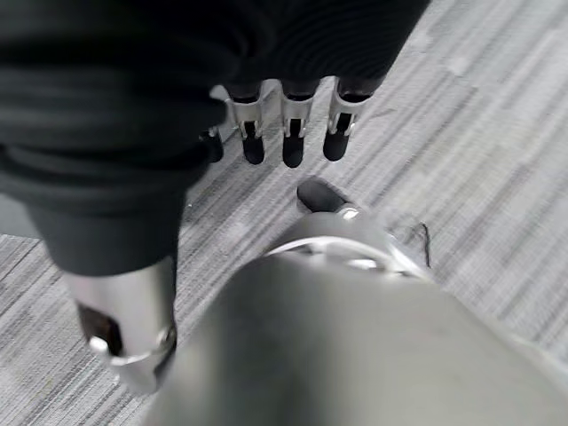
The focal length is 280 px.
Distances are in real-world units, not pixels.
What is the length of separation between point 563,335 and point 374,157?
1.722ft

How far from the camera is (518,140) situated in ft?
1.950

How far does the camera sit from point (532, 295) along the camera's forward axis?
1.861 ft

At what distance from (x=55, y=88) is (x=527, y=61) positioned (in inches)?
35.62

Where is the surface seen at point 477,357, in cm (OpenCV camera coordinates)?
(9.5, 6.0, 12.9)

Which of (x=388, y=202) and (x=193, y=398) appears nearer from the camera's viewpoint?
(x=193, y=398)

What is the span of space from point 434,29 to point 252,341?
79.0cm

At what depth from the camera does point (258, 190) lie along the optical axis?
0.594 m

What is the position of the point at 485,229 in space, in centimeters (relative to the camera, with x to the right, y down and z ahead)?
(44.0, 0.6, 57.7)

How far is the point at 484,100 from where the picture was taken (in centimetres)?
60.4

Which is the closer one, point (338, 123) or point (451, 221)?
point (338, 123)

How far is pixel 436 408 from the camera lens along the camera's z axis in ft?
0.408

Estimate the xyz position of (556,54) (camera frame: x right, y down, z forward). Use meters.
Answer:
(0.648, -0.390, 0.617)

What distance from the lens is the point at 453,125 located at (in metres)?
0.598

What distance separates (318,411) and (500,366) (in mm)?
98

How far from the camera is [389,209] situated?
1.895 feet

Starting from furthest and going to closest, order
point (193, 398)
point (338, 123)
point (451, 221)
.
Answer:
point (451, 221) > point (338, 123) > point (193, 398)

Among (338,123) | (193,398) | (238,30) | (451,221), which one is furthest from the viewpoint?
(451,221)

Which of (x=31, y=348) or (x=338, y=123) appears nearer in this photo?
(x=338, y=123)

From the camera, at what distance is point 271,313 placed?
15.7 centimetres

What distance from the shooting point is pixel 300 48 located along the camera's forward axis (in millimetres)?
77

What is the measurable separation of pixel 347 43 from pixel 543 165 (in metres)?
0.758

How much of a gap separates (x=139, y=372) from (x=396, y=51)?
0.133m
